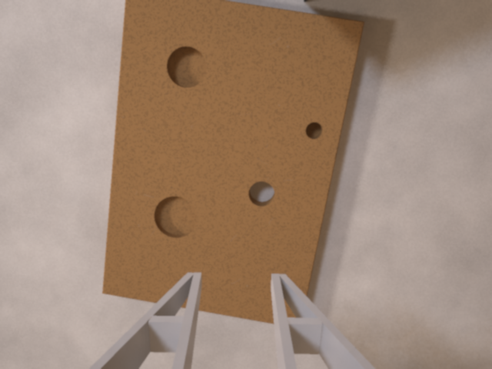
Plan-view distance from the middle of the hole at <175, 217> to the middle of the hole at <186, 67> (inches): 2.8 inches
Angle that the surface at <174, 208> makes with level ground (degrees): 0 deg
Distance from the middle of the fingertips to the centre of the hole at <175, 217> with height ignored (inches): 1.6 inches
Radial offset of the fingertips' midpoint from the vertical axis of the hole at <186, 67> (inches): 2.6 inches
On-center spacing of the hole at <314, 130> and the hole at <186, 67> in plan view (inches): 2.6 inches
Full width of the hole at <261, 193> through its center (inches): 0.5 inches
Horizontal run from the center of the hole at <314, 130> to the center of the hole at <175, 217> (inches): 3.1 inches
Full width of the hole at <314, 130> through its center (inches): 0.3 inches
